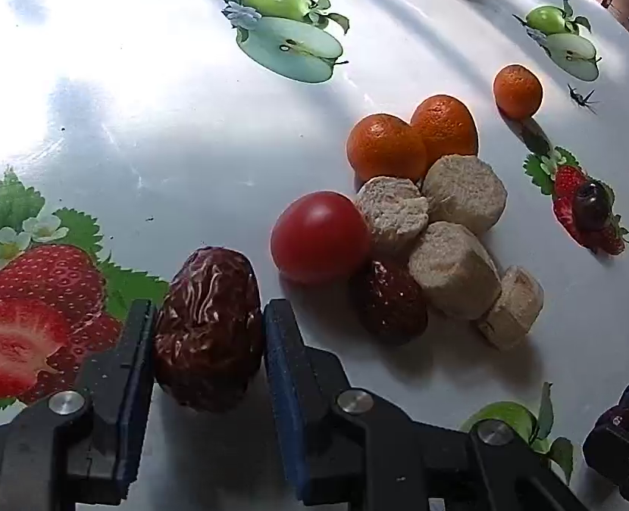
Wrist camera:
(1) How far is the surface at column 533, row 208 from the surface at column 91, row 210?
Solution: 20.3 centimeters
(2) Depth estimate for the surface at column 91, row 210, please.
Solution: 14.9 centimeters
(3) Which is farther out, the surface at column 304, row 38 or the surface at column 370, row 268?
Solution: The surface at column 304, row 38
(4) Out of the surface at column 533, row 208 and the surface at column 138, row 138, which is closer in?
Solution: The surface at column 138, row 138
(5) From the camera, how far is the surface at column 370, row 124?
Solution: 17.4 centimeters
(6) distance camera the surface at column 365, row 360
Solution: 15.5 centimeters
